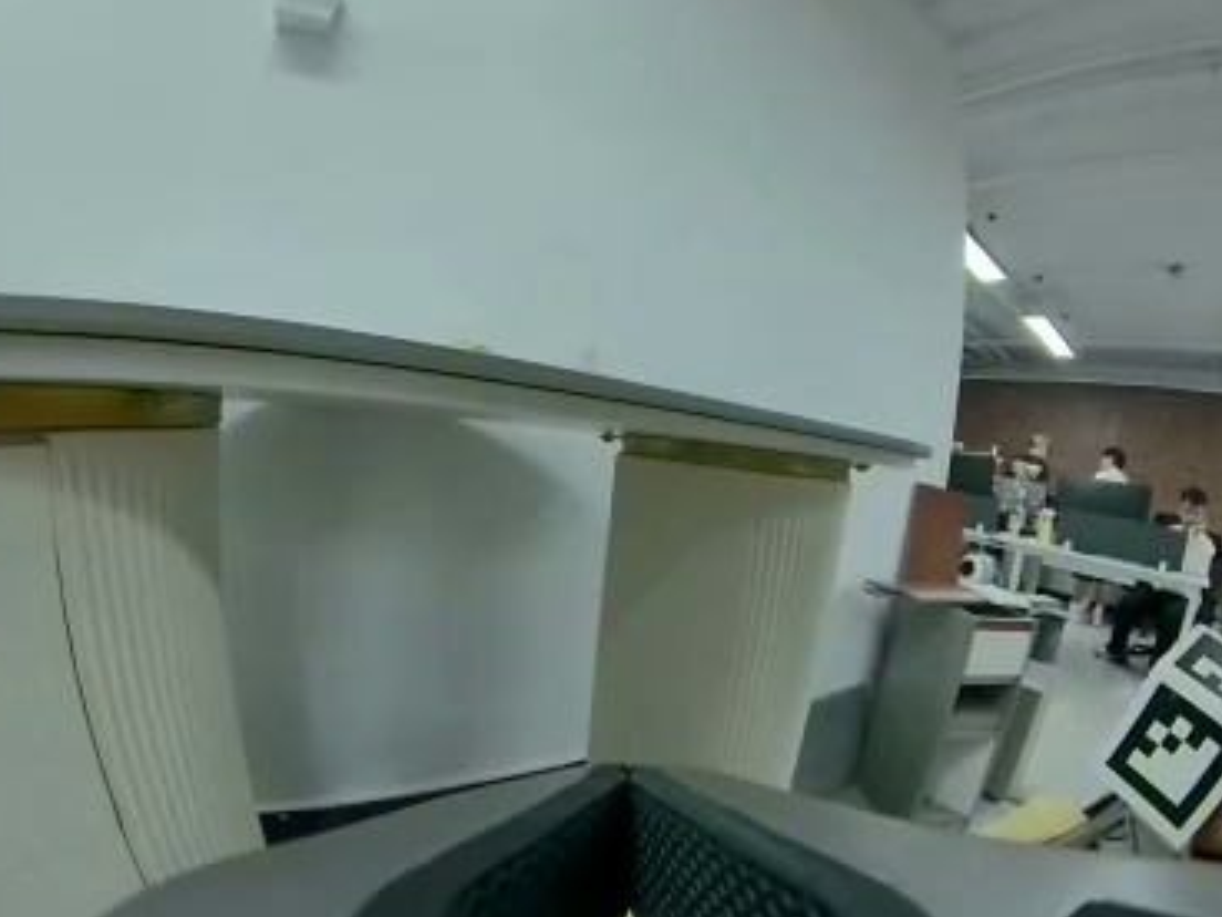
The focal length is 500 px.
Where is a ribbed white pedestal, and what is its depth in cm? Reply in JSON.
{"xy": [722, 563], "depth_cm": 47.8}
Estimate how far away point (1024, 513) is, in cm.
288.4
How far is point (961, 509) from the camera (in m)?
1.55
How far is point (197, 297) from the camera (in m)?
0.48
